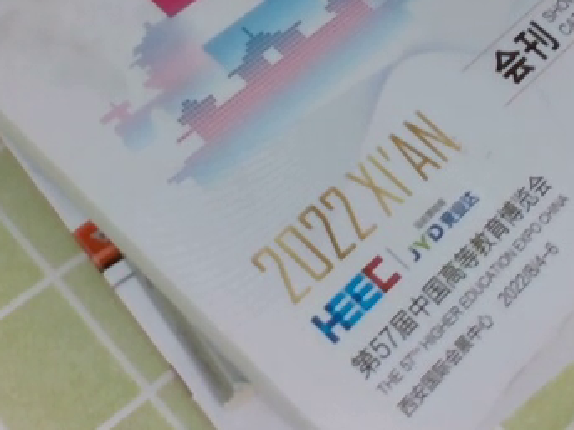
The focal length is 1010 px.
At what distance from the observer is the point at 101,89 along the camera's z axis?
31.7 centimetres

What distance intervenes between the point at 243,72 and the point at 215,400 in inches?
4.16

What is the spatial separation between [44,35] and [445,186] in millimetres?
138

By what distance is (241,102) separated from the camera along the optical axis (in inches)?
12.78

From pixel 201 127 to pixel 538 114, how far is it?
0.382 ft

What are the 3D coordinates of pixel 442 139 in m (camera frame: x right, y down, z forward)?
(0.051, -0.025, 0.334)

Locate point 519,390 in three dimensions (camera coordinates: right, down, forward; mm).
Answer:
(78, 59, 344)

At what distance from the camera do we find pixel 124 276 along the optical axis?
330 mm

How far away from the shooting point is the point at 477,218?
0.323 meters

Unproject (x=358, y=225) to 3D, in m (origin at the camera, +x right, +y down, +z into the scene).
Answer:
(0.022, 0.003, 0.313)

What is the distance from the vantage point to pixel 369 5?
0.353m

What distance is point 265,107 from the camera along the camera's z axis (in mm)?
326

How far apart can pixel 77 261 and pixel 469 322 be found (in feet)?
0.422

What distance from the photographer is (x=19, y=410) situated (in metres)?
0.312

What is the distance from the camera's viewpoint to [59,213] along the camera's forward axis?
0.337m

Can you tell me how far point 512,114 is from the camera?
0.344m

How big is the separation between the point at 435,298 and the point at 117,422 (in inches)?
4.14
